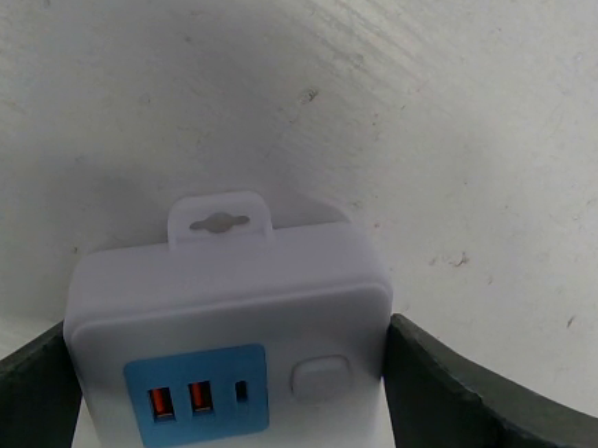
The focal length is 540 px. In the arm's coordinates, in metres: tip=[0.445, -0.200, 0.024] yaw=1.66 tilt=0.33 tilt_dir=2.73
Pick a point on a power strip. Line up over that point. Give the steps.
Power strip: pixel (226, 344)
Where the gripper would land: (237, 323)
Error right in the picture: about -0.005 m
Error up in the picture: about 0.011 m, after correcting for the viewing angle (in raw pixels, the point is below the landing spot)
Picture right, in the arm's axes = (cos(yaw), sin(yaw)) = (cos(1.66), sin(1.66)) = (-0.089, 0.996)
Picture up, in the arm's axes = (-sin(yaw), cos(yaw)) = (-0.996, -0.089)
Move = error right * picture right + error up * picture up = -0.005 * (-0.089, 0.996) + 0.011 * (-0.996, -0.089) = (-0.011, -0.006) m
Target = tip + move = (0.445, -0.200) + (-0.011, -0.006) = (0.434, -0.206) m
Length of the move = sqrt((-0.011)^2 + (-0.006)^2) = 0.013 m
Lined up before moving (within 0.02 m)? 0.013 < 0.02, so yes
